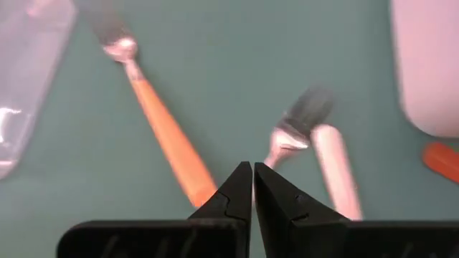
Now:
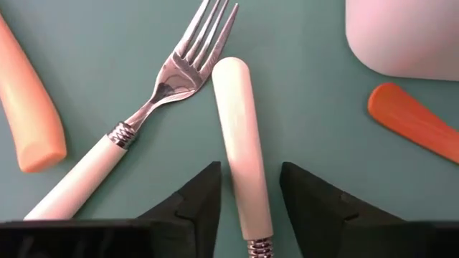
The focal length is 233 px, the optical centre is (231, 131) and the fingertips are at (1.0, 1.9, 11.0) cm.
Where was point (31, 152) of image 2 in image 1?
[202, 193]
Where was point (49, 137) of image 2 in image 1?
[211, 183]
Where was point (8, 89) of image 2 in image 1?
[171, 151]
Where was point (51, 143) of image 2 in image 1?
[213, 187]
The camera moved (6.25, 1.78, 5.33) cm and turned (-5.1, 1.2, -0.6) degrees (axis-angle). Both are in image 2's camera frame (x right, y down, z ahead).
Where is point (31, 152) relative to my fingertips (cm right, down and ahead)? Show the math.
Match in image 1: (202, 193)
Lens distortion: small
Corrected for the turn = (202, 193) rotated by (5.1, -1.2, 0.6) degrees = (197, 171)
Disparity in x = 197 - 31 = 166 px
Pixels from centre = 197 - 231 = -34 px
Depth = (focal length * move right - pixels from centre * move ahead) / disparity = (233 * 6.25 - (-34) * 5.33) / 166 = (1456.25 - (-181.22)) / 166 = 1637.47 / 166 = 9.9 cm
Right of the camera = (x - centre x) * depth / focal length = (31 - 231) * 9.9 / 233 = -8.5 cm
Down from the camera = (y - centre y) * depth / focal length = (152 - 131) * 9.9 / 233 = 0.9 cm
Offset = (right, down, depth) - fingertips = (-8.5, 0.9, 9.9) - (1.0, 1.9, 11.0) = (-9.5, -1.0, -1.1) cm
Between the fingers? no
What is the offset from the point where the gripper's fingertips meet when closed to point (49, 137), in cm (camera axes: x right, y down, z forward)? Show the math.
Match in image 1: (211, 183)
Lens distortion: small
Corrected for the turn = (211, 183) rotated by (5.1, -1.2, 0.6) degrees = (206, 161)
Disparity in x = 206 - 49 = 157 px
Pixels from centre = 206 - 231 = -25 px
Depth = (focal length * move right - pixels from centre * move ahead) / disparity = (233 * 6.25 - (-25) * 5.33) / 157 = (1456.25 - (-133.25)) / 157 = 1589.5 / 157 = 10.1 cm
Right of the camera = (x - centre x) * depth / focal length = (49 - 231) * 10.1 / 233 = -7.9 cm
Down from the camera = (y - centre y) * depth / focal length = (137 - 131) * 10.1 / 233 = 0.3 cm
Offset = (right, down, depth) - fingertips = (-7.9, 0.3, 10.1) - (1.0, 1.9, 11.0) = (-8.9, -1.6, -0.9) cm
Between the fingers? no
